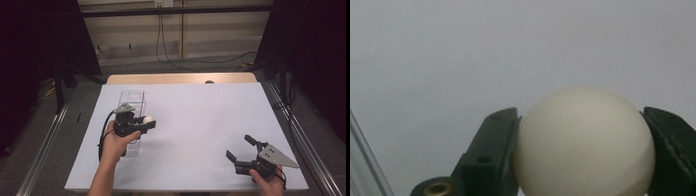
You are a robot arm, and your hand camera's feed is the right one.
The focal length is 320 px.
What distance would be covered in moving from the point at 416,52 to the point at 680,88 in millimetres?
248

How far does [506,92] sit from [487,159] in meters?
0.188

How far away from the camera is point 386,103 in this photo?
0.768 feet

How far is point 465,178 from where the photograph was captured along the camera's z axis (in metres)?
0.073

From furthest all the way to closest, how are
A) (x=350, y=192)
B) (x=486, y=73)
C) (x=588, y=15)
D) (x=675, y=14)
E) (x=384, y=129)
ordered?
(x=675, y=14)
(x=588, y=15)
(x=486, y=73)
(x=384, y=129)
(x=350, y=192)

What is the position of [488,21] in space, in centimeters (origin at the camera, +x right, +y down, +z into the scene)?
(-3.2, -7.2, 31.5)

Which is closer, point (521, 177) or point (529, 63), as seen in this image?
point (521, 177)

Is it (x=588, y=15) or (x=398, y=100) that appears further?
(x=588, y=15)

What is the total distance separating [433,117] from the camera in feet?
0.767

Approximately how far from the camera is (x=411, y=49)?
0.271 m

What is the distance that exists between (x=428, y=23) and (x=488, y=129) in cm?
23.0

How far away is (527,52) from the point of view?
298 mm

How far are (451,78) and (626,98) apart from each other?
153 millimetres

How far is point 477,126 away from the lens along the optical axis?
9.29 inches

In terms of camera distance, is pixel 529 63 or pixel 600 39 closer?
pixel 529 63

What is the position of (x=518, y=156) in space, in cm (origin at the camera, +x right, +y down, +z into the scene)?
(-0.1, 1.6, 8.8)

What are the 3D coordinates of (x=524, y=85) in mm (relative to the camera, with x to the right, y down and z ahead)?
(2, -10, 272)

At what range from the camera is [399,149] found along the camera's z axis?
213 mm

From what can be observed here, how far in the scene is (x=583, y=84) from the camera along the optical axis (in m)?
0.288

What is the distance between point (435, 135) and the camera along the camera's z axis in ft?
0.737

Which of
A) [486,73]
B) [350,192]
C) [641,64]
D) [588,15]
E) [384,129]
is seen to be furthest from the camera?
[588,15]

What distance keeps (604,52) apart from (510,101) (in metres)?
0.122
